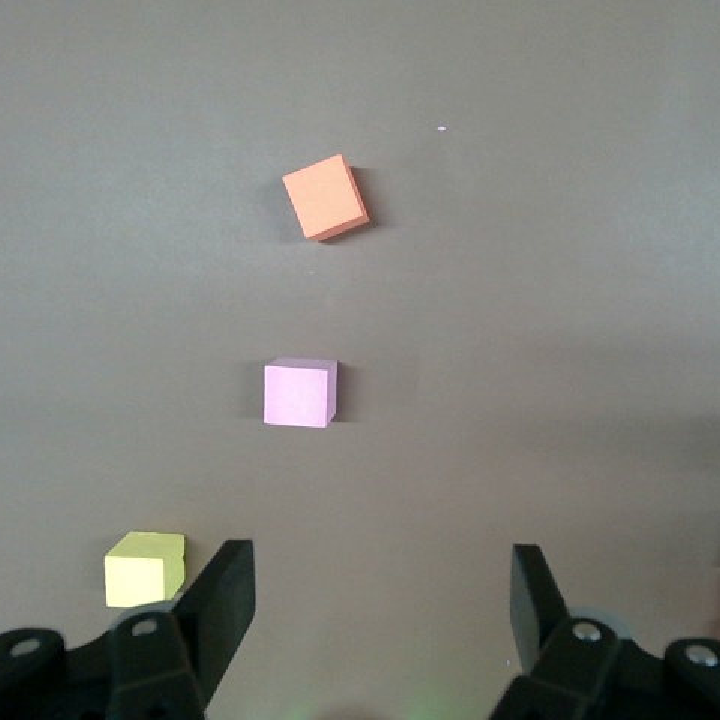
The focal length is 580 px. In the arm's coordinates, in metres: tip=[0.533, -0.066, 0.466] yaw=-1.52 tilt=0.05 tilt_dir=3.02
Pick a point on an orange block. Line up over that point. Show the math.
Orange block: at (329, 206)
Where the gripper would land: (413, 365)
Error right in the image ~ -0.074 m
Error up in the image ~ 0.162 m
Image right, in the arm's axes = (cos(yaw), sin(yaw)) = (cos(-1.52), sin(-1.52)) = (0.051, -0.999)
Image up, in the arm's axes = (-sin(yaw), cos(yaw)) = (0.999, 0.051)
Move = error right * image right + error up * image up = -0.074 * (0.051, -0.999) + 0.162 * (0.999, 0.051) = (0.158, 0.082) m
Target = tip + move = (0.533, -0.066) + (0.158, 0.082) = (0.691, 0.016) m
Distance to move = sqrt(0.158**2 + 0.082**2) = 0.178 m
Lined up before the move (within 0.02 m)? 0.178 >= 0.02, so no
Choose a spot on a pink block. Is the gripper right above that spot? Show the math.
Pink block: at (299, 383)
Where the gripper would land: (413, 365)
Error right in the image ~ -0.113 m
Error up in the image ~ -0.007 m
Image right, in the arm's axes = (cos(yaw), sin(yaw)) = (cos(-1.52), sin(-1.52)) = (0.051, -0.999)
Image up, in the arm's axes = (-sin(yaw), cos(yaw)) = (0.999, 0.051)
Move = error right * image right + error up * image up = -0.113 * (0.051, -0.999) + (-0.007) * (0.999, 0.051) = (-0.013, 0.113) m
Target = tip + move = (0.533, -0.066) + (-0.013, 0.113) = (0.520, 0.047) m
Distance to move = sqrt((-0.013)**2 + 0.113**2) = 0.114 m
Lined up (within 0.02 m)? 0.114 >= 0.02, so no
